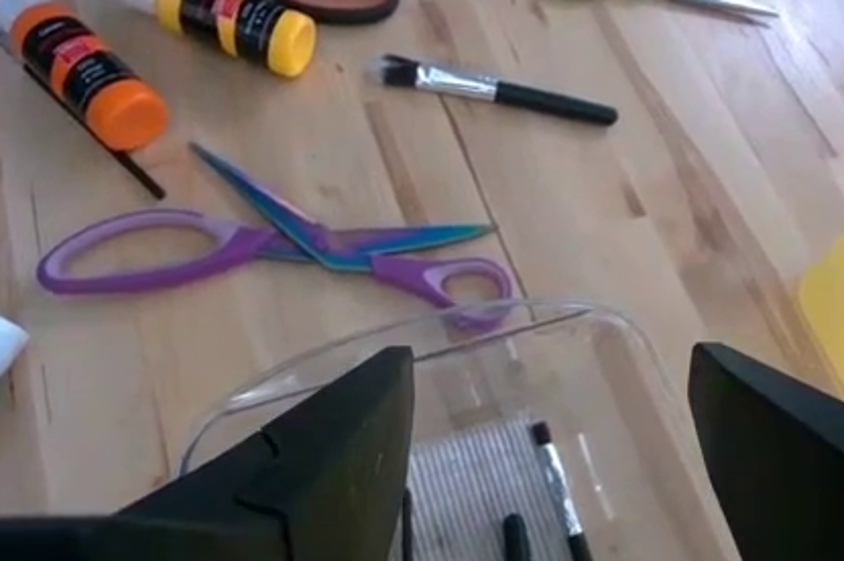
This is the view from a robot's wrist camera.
Where would you grab the yellow paint bottle at <208, 9>, its left or right side, to pull it out toward the nearest side edge of the image?
Left.
If the yellow paint bottle at <208, 9> gets towed away from the middle of the image, which side goes last, left or right?
Right.
